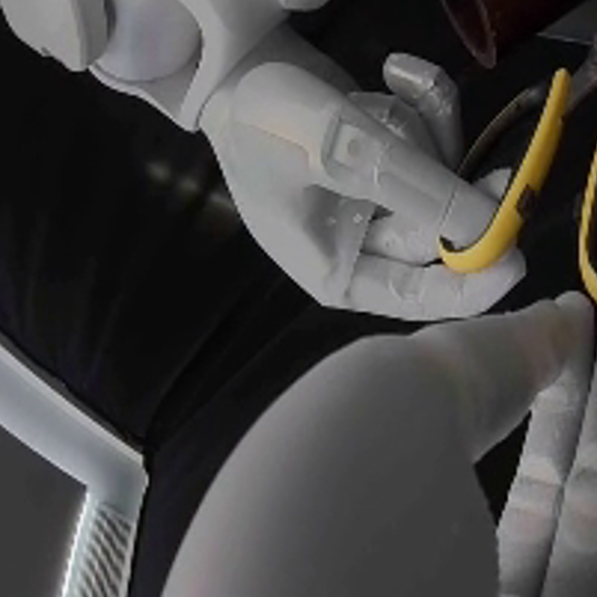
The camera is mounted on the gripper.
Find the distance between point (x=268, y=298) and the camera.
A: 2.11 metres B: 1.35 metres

B

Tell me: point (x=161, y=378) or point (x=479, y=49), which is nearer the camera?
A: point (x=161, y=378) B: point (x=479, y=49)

B

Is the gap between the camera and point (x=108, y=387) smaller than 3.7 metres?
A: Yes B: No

A

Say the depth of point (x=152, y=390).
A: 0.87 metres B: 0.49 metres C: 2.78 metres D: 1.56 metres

D

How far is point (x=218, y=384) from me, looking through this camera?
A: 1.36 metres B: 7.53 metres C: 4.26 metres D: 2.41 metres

A

